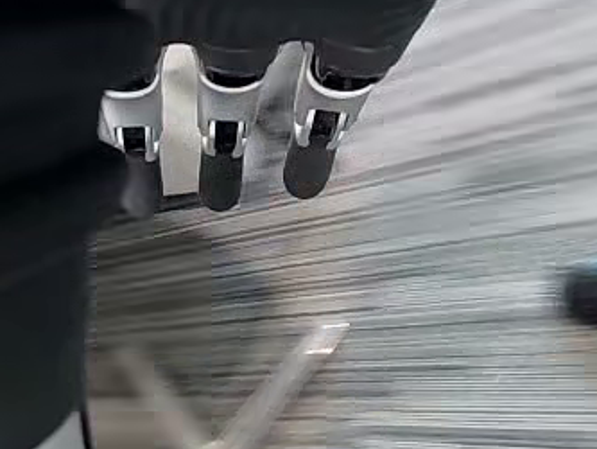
point column 190, row 38 vs point column 318, row 94 nearer camera = point column 190, row 38
camera-to-point column 529, row 232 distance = 59.0 centimetres
true distance point column 250, row 94 to point column 318, row 94 = 1.9 centimetres
point column 190, row 38 distance from point column 463, row 415 = 60.6 centimetres
point column 590, row 60 to point column 529, row 232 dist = 16.9 centimetres
depth order point column 250, row 94 vs point column 463, row 415 - farther = point column 463, row 415
